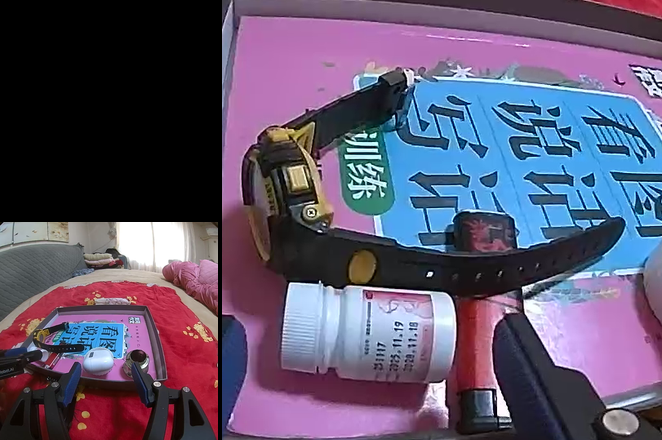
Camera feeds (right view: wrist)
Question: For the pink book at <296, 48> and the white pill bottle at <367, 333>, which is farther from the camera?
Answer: Between the pink book at <296, 48> and the white pill bottle at <367, 333>, the more distant from the lens is the pink book.

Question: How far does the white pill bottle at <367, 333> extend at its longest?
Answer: At its longest, the white pill bottle at <367, 333> measures roughly 5 cm.

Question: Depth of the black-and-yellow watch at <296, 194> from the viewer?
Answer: The black-and-yellow watch at <296, 194> lies at roughly 13 cm from the camera.

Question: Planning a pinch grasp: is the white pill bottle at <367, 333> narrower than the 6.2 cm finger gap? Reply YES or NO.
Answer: YES

